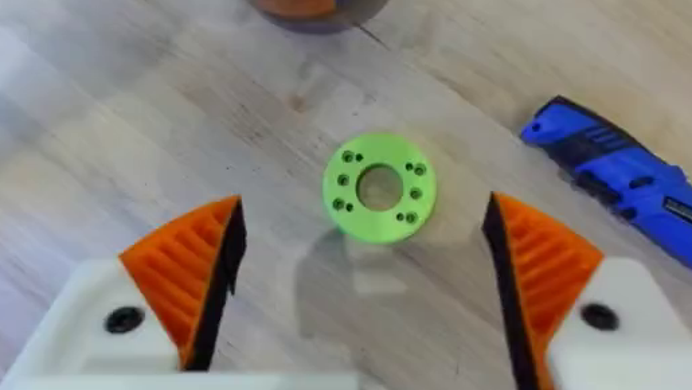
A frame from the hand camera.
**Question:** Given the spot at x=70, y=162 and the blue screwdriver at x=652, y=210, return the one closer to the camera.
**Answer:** the blue screwdriver at x=652, y=210

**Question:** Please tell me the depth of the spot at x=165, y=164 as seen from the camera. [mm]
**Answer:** roughly 419 mm

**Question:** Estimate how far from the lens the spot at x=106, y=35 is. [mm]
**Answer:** roughly 437 mm

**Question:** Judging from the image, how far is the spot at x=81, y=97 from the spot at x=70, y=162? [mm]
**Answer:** roughly 57 mm

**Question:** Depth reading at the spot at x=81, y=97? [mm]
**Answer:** roughly 431 mm

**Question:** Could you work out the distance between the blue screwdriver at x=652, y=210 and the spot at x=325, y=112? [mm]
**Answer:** roughly 261 mm

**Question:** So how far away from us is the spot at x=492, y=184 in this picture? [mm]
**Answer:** roughly 401 mm

